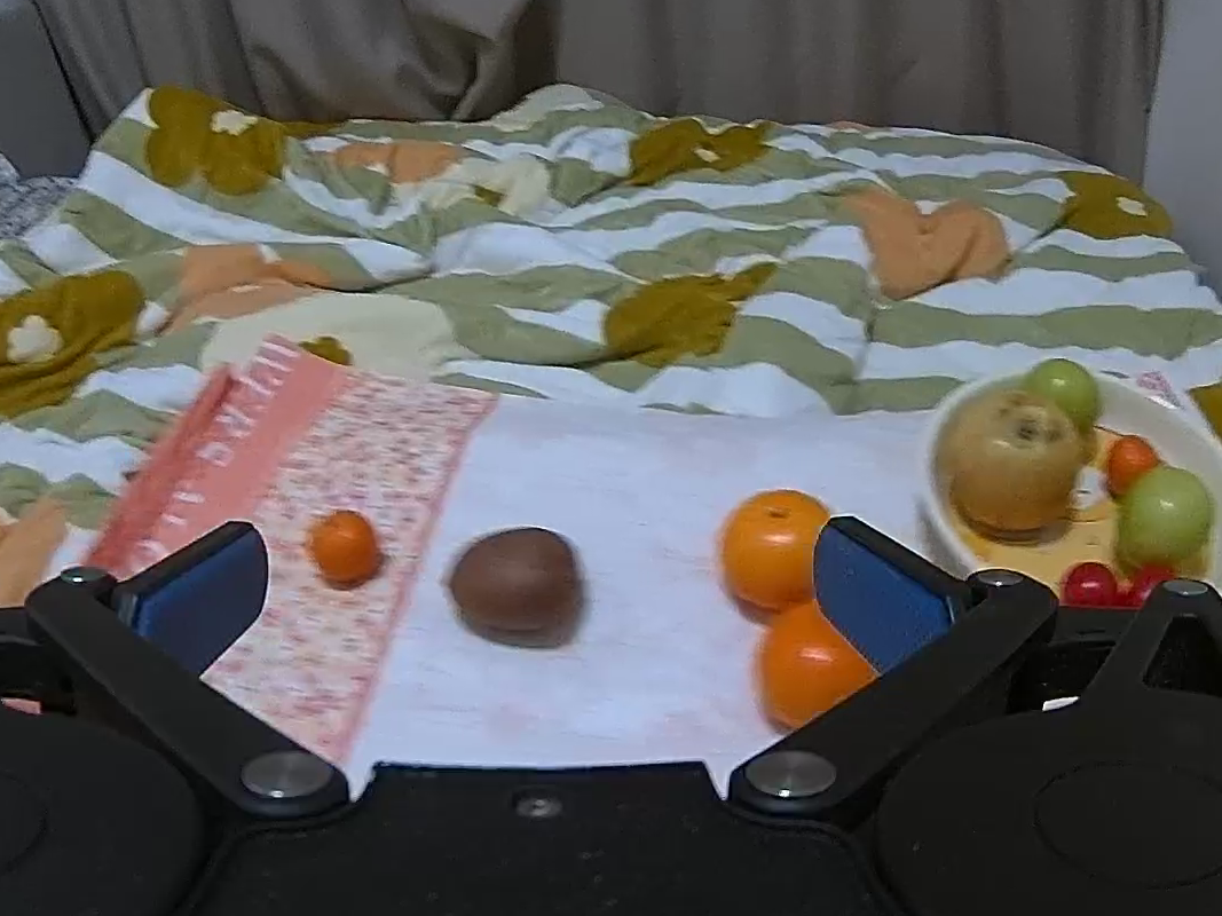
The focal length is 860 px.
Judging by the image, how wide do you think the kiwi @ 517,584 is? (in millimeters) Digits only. 64
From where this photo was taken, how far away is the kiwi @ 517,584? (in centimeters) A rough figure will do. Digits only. 37
